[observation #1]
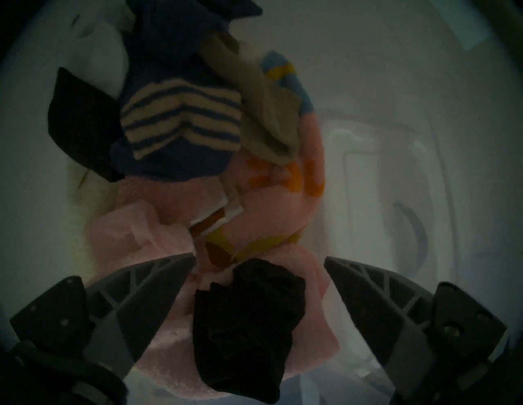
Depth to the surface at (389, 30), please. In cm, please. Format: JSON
{"answer_cm": 34.7}
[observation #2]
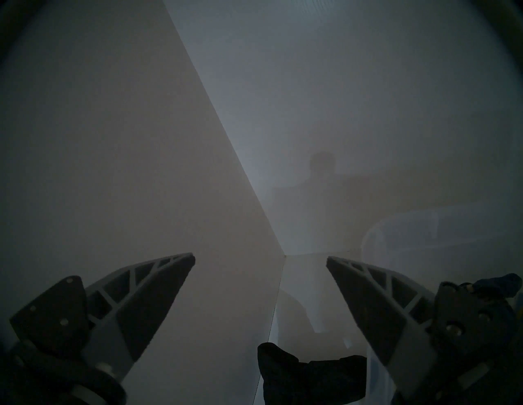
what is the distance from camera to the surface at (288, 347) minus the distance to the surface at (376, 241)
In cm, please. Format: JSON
{"answer_cm": 14.2}
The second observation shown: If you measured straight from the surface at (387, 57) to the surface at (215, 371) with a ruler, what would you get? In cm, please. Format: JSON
{"answer_cm": 45.4}
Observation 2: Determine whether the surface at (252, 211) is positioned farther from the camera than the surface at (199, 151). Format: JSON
{"answer": true}
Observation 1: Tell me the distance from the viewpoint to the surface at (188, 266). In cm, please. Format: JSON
{"answer_cm": 10.2}
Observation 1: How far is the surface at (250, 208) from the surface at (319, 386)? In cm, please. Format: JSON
{"answer_cm": 27.7}
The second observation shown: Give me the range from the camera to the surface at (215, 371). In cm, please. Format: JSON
{"answer_cm": 21.9}
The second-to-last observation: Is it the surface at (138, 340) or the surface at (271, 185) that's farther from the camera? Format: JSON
{"answer": "surface at (271, 185)"}
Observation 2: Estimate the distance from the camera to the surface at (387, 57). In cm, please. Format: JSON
{"answer_cm": 21.4}
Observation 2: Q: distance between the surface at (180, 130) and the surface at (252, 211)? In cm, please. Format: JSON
{"answer_cm": 19.4}
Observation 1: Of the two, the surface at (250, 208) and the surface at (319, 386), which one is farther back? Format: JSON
{"answer": "surface at (319, 386)"}
